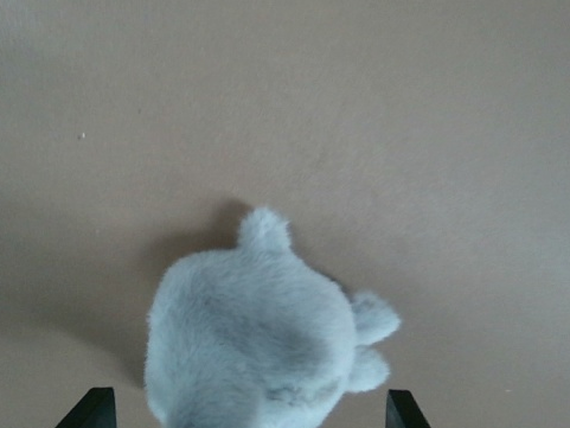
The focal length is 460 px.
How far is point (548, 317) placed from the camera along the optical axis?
27.0 centimetres

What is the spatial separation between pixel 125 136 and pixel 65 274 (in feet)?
0.212

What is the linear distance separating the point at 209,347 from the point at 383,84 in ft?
0.464

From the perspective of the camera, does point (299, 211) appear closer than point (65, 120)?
No

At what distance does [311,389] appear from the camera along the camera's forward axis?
17.4 centimetres

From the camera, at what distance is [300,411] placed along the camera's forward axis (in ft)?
0.573

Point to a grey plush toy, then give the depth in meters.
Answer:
[253, 350], 0.171 meters

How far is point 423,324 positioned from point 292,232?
0.305 feet

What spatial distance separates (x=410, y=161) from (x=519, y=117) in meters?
0.065

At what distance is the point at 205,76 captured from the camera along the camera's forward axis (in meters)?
0.197

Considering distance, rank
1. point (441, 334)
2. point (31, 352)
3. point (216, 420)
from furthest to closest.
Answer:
point (441, 334) > point (31, 352) > point (216, 420)

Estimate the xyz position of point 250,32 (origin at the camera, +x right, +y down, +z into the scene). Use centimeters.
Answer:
(-1.5, -7.6, 19.9)

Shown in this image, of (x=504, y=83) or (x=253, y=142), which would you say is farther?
(x=504, y=83)

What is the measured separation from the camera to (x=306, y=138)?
212mm

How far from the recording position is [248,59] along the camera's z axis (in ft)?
0.656

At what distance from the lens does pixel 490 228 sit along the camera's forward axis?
247 mm

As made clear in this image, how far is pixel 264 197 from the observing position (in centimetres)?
21.2

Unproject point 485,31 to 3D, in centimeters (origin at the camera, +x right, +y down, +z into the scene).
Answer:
(9.6, -8.7, 22.6)
